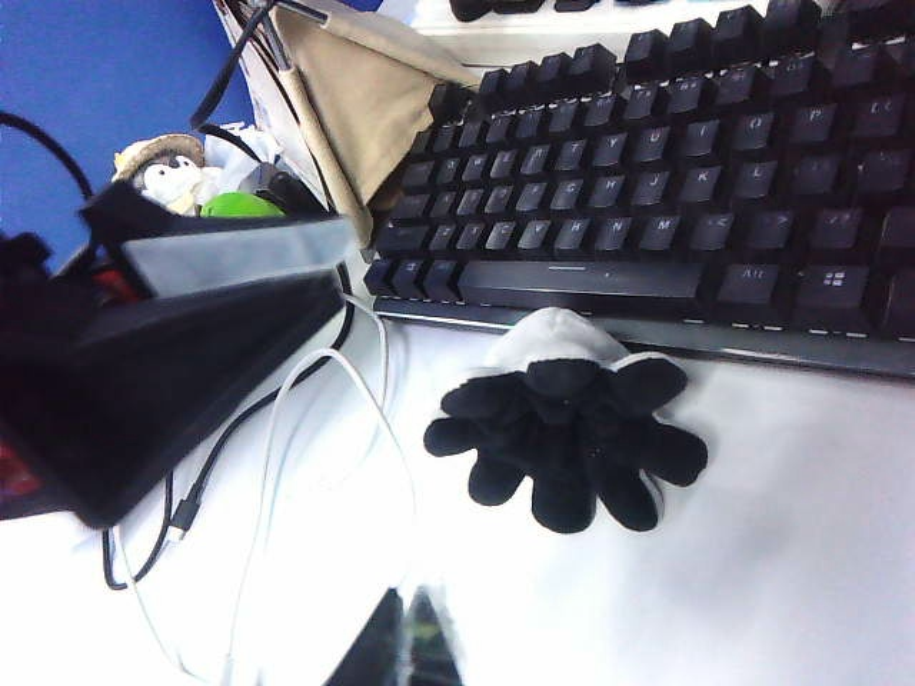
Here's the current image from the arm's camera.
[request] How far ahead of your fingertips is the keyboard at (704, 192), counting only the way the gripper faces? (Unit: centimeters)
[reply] 16.1
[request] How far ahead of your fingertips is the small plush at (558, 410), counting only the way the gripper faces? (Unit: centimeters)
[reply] 10.8
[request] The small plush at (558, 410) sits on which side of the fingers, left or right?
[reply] right
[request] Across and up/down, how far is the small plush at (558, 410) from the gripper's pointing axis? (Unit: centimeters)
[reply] right: 3.7, down: 4.9
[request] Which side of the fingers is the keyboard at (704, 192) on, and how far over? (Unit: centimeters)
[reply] right: 8.9
